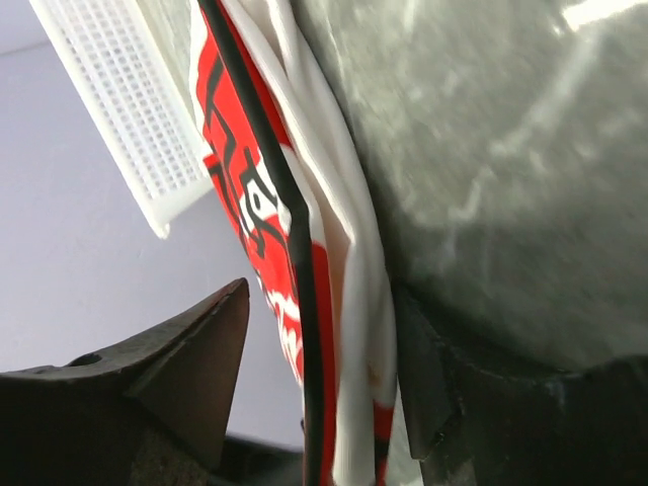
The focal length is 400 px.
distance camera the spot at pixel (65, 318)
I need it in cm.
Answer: 68.9
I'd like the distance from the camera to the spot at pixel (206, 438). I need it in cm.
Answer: 10.1
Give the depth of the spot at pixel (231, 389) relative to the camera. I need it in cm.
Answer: 12.5
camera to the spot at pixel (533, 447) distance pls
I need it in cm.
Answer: 4.9
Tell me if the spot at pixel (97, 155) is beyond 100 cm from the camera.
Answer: no
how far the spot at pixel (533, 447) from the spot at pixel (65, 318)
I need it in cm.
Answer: 81.4
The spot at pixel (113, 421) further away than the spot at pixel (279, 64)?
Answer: no
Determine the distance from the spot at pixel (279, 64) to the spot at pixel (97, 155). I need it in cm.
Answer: 68.4
